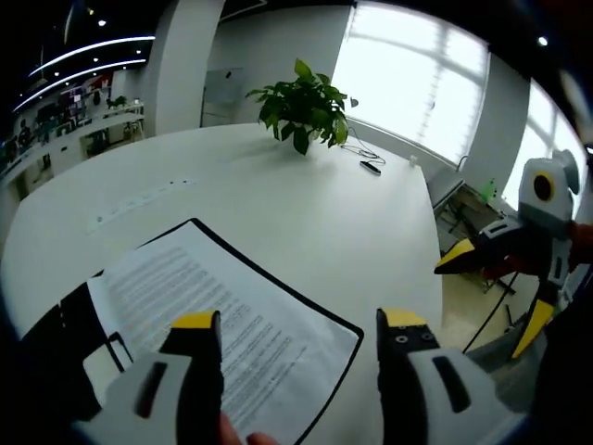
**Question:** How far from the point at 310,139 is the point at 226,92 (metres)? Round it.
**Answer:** ~2.72 m

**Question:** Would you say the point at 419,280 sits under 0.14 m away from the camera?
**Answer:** no

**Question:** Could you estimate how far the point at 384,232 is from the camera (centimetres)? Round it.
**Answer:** ~41 cm

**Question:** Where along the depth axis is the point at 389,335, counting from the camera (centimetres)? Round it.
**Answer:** ~7 cm

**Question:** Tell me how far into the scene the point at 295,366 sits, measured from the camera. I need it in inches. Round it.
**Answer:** ~6 in

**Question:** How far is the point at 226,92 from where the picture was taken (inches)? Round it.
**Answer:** ~94 in

